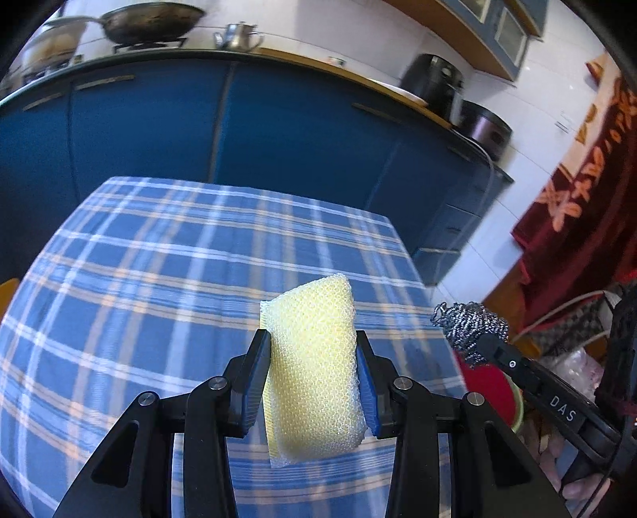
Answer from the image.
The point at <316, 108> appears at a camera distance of 0.477 m.
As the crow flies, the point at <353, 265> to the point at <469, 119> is 1.003 m.
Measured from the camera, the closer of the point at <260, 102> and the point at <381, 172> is the point at <260, 102>.
